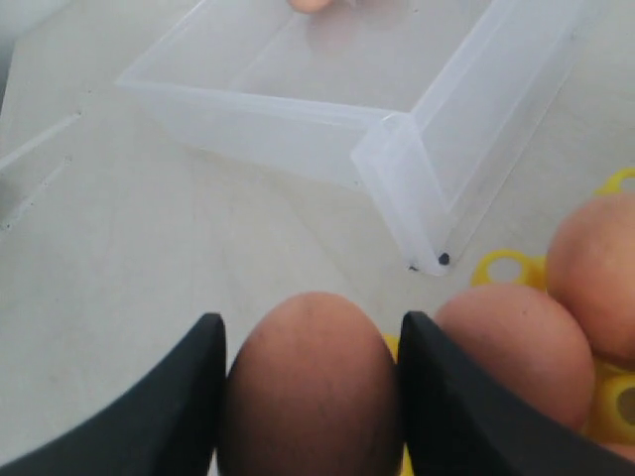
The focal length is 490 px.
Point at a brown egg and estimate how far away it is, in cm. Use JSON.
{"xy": [312, 409], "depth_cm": 9.7}
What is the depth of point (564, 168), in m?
0.219
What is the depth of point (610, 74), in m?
0.241
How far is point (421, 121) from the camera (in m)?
0.184
